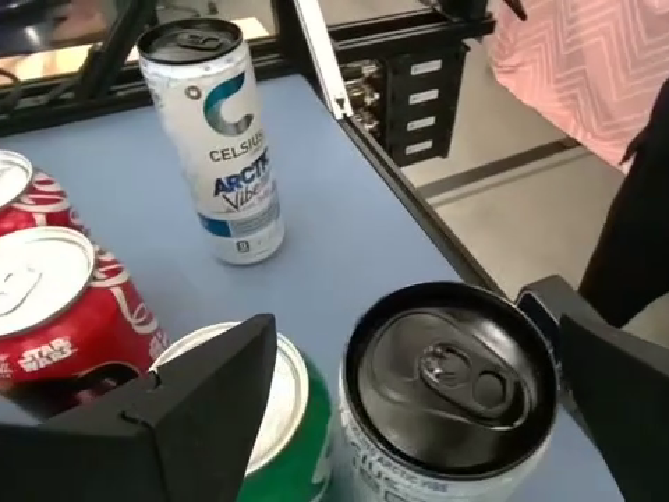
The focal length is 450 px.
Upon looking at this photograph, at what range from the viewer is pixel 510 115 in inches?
84.73

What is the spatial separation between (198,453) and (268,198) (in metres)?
0.253

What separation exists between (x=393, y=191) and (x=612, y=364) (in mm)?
322

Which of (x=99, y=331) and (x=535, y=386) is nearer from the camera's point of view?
(x=535, y=386)

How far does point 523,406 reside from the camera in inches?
4.17

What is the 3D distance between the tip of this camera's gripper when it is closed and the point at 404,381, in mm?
14

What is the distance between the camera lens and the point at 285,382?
15.2 centimetres

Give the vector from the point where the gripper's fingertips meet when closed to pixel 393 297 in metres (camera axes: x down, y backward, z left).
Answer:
(-0.007, -0.018, 0.004)

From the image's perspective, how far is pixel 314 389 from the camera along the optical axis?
158mm

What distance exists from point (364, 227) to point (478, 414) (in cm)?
26.6

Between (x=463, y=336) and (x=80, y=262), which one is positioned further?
(x=80, y=262)

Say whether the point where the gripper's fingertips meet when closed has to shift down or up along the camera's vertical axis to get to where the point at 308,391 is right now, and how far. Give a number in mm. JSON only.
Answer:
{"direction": "down", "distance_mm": 27}

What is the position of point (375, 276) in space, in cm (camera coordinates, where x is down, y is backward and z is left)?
(1.9, -33.0, -3.1)

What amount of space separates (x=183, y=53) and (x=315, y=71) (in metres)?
0.288

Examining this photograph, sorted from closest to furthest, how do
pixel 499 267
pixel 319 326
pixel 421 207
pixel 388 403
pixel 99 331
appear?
pixel 388 403, pixel 99 331, pixel 319 326, pixel 421 207, pixel 499 267

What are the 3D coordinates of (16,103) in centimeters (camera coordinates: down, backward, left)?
(-14.7, -48.0, 31.7)

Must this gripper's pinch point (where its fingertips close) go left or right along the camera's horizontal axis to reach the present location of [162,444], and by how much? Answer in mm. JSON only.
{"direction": "left", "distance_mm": 43}

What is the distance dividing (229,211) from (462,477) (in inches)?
9.38

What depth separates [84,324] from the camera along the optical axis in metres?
0.183

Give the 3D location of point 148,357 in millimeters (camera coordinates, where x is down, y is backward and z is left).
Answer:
(50, -218, 86)

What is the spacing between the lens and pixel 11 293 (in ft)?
0.602

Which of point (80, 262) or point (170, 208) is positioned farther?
point (170, 208)

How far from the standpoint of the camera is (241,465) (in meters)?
0.088

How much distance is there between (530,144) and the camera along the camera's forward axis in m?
1.972

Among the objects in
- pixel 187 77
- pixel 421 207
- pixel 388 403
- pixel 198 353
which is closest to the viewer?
pixel 198 353

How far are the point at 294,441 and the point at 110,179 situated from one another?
0.357 metres

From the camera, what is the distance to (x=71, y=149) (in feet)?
1.497
